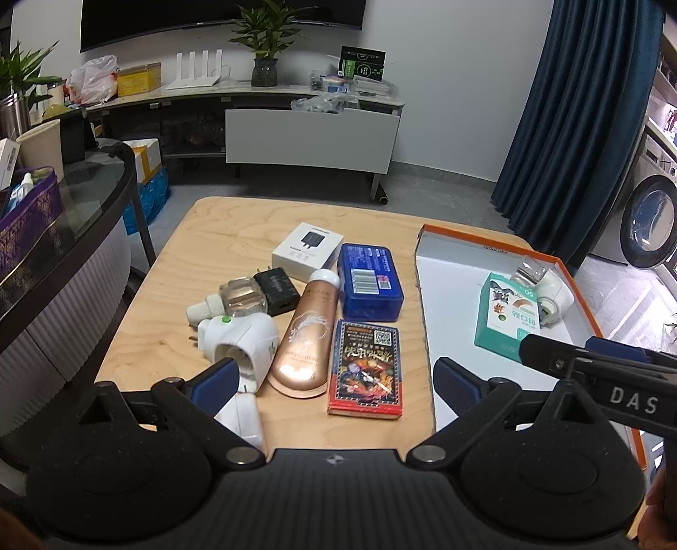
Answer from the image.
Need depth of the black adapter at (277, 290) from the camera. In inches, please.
Around 12.1 inches.
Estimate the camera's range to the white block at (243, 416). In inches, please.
7.4 inches or so.
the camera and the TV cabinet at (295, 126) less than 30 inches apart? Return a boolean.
False
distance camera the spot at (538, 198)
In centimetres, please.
Around 115.4 centimetres.
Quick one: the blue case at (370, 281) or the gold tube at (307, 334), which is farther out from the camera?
That's the blue case.
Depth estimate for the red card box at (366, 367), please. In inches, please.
10.1 inches.
